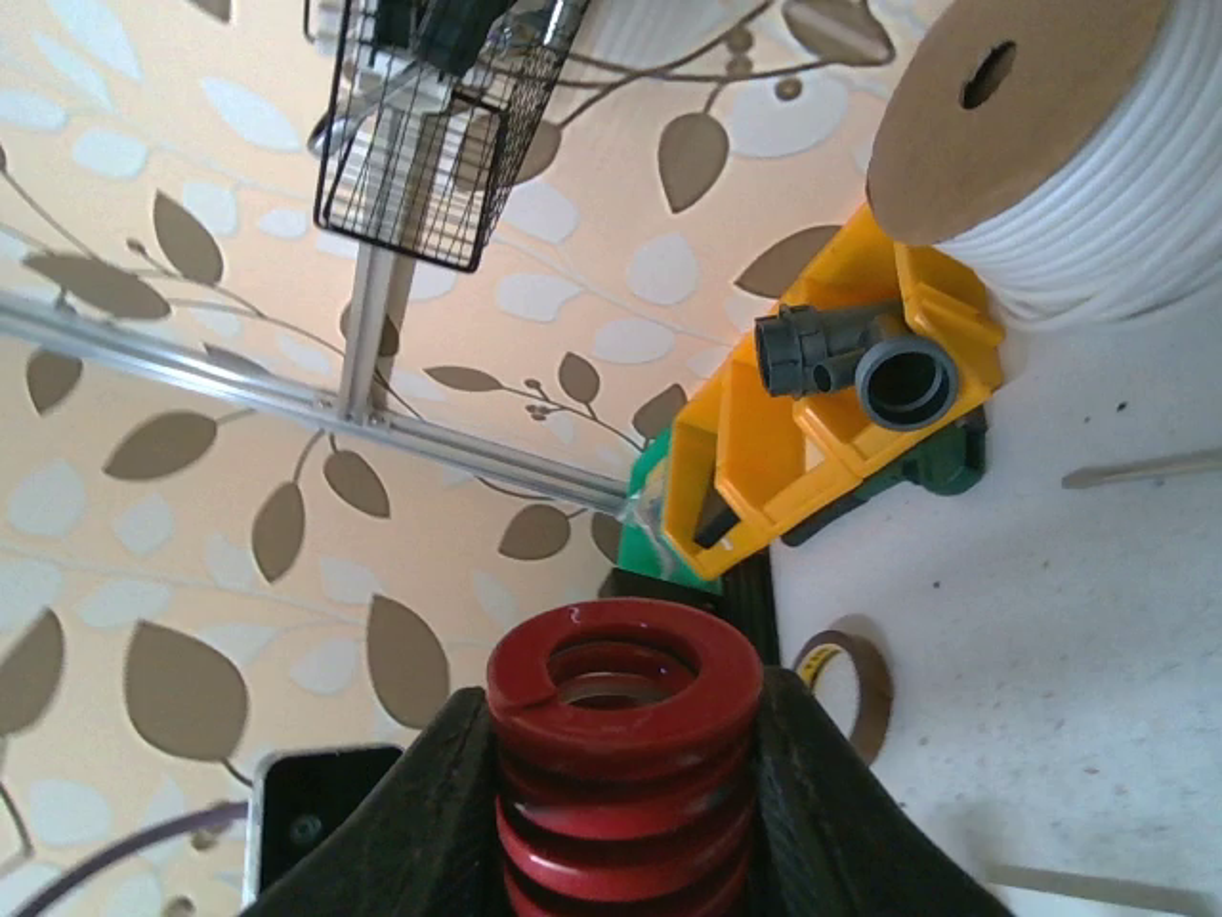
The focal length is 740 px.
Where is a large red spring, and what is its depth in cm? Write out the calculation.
Location: (669, 845)
Edges: (501, 758), (749, 758)
Apparent size = 749 - 501 = 248 px
Actual size ≈ 2.7 cm
Depth = focal length * actual size / apparent size = 740 * 2.7 / 248 = 8.1 cm
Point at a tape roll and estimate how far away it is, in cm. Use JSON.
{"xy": [875, 692], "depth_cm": 47.7}
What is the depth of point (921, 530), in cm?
49.8
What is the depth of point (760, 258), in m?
0.604
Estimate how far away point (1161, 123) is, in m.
0.310
